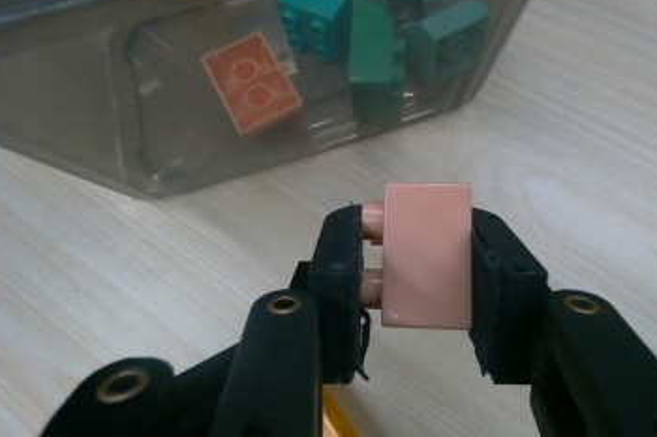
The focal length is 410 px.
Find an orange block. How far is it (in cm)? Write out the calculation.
Location: (252, 83)
Edge pixels: (222, 98), (281, 69)
Apparent span = sqrt((281 - 222)**2 + (98 - 69)**2) = 66 px
True span ~ 2.2 cm
Distance = focal length * true span / apparent span = 410 * 2.2 / 66 = 13.7 cm
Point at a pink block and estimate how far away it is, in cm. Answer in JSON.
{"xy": [428, 254], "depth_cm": 9.2}
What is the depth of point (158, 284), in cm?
19.2
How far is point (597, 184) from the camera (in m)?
0.199
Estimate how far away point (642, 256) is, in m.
0.188
